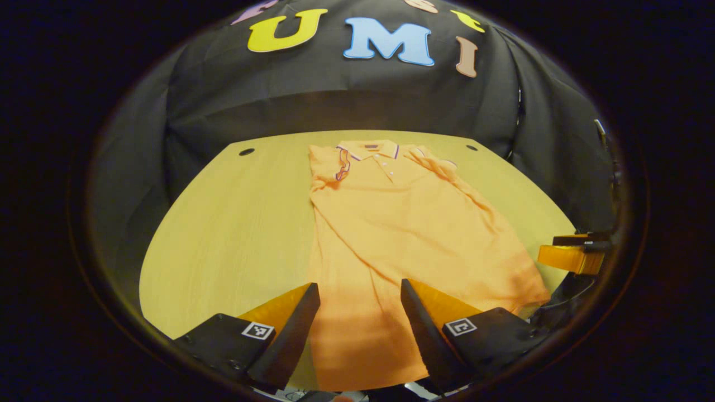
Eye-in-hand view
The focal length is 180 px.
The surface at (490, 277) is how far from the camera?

approx. 18.4 centimetres

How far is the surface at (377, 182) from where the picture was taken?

approx. 36.2 centimetres

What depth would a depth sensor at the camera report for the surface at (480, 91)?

approx. 55.6 centimetres

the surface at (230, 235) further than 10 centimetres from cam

yes

